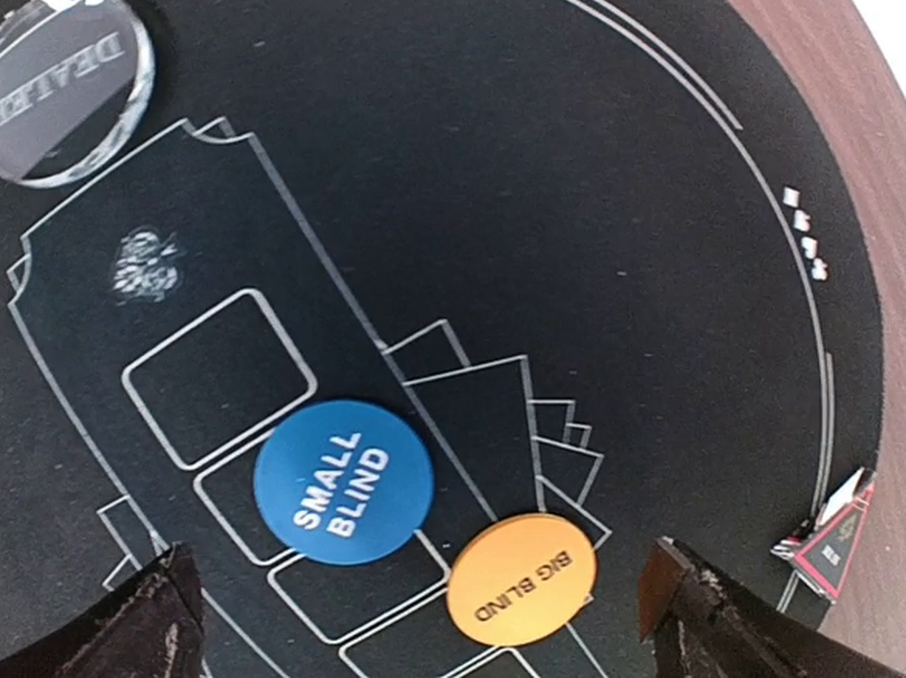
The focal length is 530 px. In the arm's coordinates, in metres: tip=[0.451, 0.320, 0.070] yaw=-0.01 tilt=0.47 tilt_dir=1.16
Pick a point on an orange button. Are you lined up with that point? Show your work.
Orange button: pixel (522, 581)
Spot straight below the gripper: (393, 505)
Error right in the image ≈ 0.039 m
Error up in the image ≈ -0.031 m
Image right, in the arm's axes = (cos(yaw), sin(yaw)) = (cos(-0.01), sin(-0.01)) = (1.000, -0.010)
Image up, in the arm's axes = (-sin(yaw), cos(yaw)) = (0.010, 1.000)
Move = error right × image right + error up × image up = 0.039 × (1.000, -0.010) + (-0.031) × (0.010, 1.000) = (0.039, -0.031) m
Goal = tip + move = (0.451, 0.320) + (0.039, -0.031) = (0.490, 0.289) m
Length of the move = √(0.039² + (-0.031)²) = 0.050 m
Lined up (within 0.02 m)? 0.050 ≥ 0.02, so no
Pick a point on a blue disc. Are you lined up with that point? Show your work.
Blue disc: pixel (343, 469)
Spot straight below the gripper: (393, 505)
Error right in the image ≈ -0.013 m
Error up in the image ≈ 0.012 m
Image right, in the arm's axes = (cos(yaw), sin(yaw)) = (cos(-0.01), sin(-0.01)) = (1.000, -0.010)
Image up, in the arm's axes = (-sin(yaw), cos(yaw)) = (0.010, 1.000)
Move = error right × image right + error up × image up = -0.013 × (1.000, -0.010) + 0.012 × (0.010, 1.000) = (-0.013, 0.012) m
Goal = tip + move = (0.451, 0.320) + (-0.013, 0.012) = (0.438, 0.332) m
Length of the move = √((-0.013)² + 0.012²) = 0.018 m
Lined up (within 0.02 m)? 0.018 < 0.02, so yes
